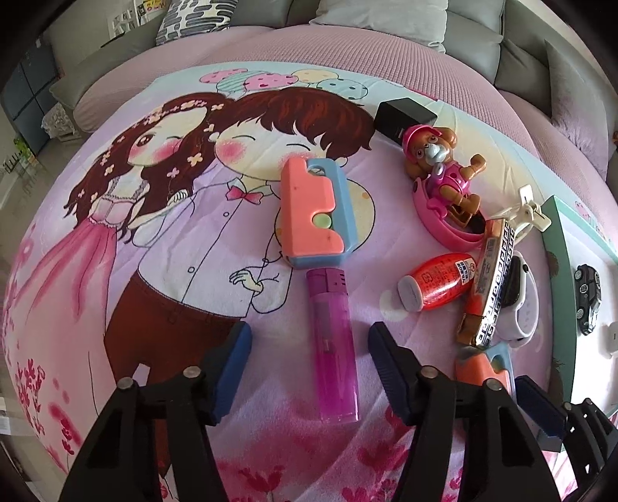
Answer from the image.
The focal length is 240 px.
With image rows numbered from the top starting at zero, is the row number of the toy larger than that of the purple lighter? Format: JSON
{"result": "no"}
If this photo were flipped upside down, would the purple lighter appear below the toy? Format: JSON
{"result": "no"}
